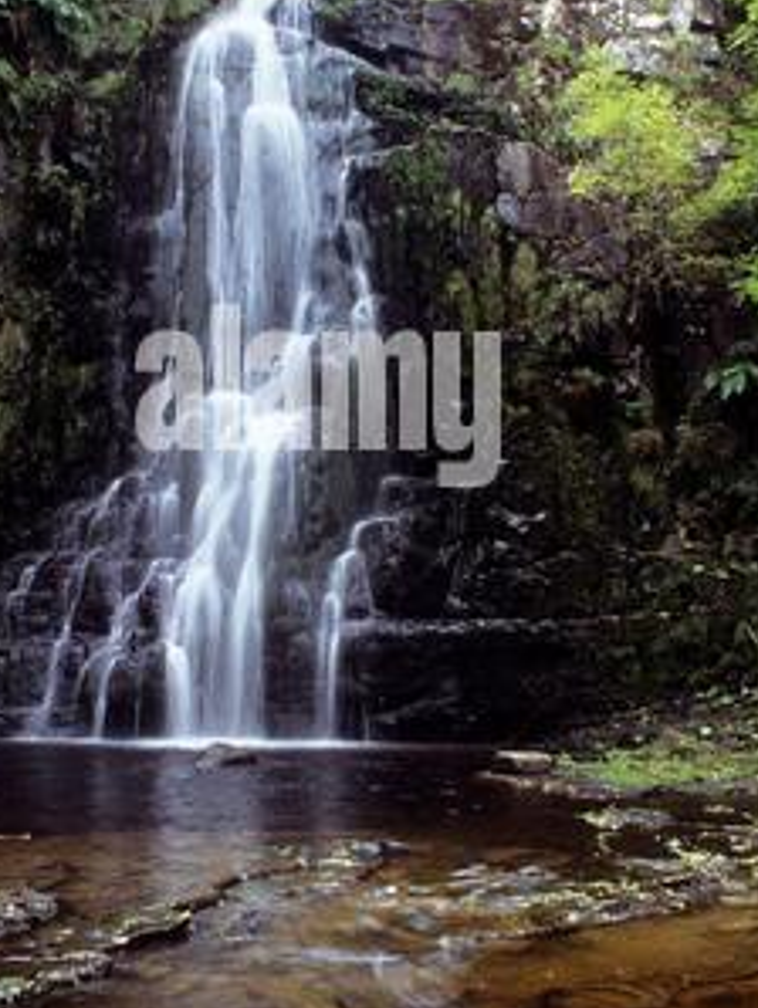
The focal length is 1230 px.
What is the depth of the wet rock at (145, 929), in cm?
409.0
